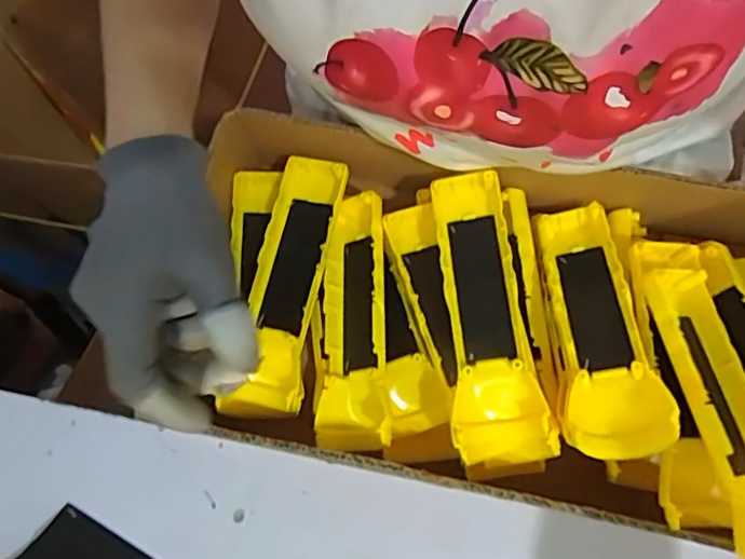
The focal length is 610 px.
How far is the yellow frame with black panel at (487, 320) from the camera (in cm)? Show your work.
Edges: (444, 178), (513, 467)
Physical size ≈ 18.6 cm
Apparent size = √((513 − 444)² + (467 − 178)²) = 297 px
Depth = focal length × physical size ÷ apparent size = 610 × 18.6 ÷ 297 = 38.2 cm
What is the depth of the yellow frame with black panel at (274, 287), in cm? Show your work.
Edges: (328, 161), (255, 418)
Physical size ≈ 17.3 cm
Apparent size = √((328 − 255)² + (418 − 161)²) = 267 px
Depth = focal length × physical size ÷ apparent size = 610 × 17.3 ÷ 267 = 39.5 cm
